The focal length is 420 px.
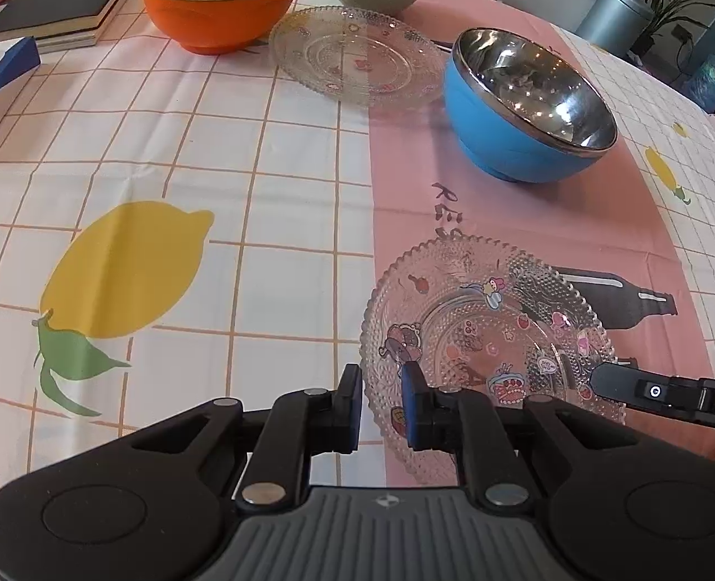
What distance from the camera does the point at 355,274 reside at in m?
0.221

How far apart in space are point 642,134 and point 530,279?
1.233 ft

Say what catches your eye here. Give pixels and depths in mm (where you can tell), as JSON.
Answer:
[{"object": "orange bowl", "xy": [218, 9], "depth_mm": 221}, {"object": "blue bowl", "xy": [524, 126], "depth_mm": 209}, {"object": "glass plate", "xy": [488, 342]}, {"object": "lemon-print tablecloth", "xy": [163, 170], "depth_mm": 221}]

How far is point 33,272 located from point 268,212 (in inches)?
5.61

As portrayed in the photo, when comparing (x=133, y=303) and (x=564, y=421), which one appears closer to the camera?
(x=564, y=421)

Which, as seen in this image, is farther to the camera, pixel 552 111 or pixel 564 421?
pixel 552 111

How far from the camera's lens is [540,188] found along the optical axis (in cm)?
28.9

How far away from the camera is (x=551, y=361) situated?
0.193 metres

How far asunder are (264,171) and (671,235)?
14.67 inches

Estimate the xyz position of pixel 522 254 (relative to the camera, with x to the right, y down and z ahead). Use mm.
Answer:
(84, -18, 200)

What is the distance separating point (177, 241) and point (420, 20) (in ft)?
1.137

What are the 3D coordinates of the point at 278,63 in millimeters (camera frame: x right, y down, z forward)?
(-64, -176, 285)

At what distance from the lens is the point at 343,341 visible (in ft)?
0.667

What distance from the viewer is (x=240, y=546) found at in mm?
48

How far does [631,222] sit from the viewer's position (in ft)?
1.001

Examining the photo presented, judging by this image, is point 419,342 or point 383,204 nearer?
point 419,342

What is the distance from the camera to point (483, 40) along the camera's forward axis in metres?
0.250

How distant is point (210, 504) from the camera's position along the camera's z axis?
0.056m
